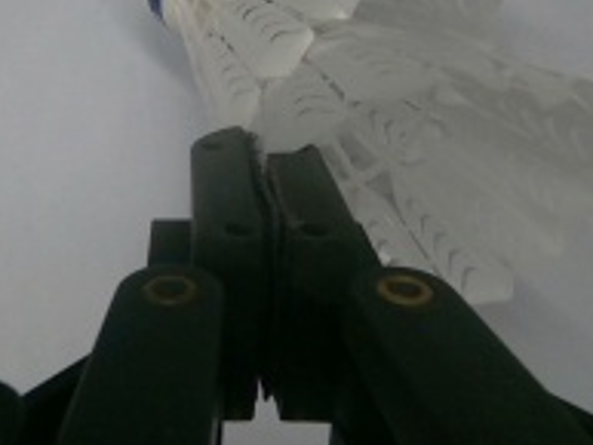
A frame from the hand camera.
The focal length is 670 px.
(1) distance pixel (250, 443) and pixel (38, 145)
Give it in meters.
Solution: 0.091 meters.
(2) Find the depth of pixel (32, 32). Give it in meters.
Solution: 0.173 meters.
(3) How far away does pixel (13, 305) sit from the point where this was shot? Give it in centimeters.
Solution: 16.2 centimeters.
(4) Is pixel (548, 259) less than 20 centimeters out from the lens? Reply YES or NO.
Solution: YES.
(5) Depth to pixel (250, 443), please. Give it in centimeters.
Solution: 15.1 centimeters.
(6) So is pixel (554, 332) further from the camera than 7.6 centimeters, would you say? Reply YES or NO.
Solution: YES.
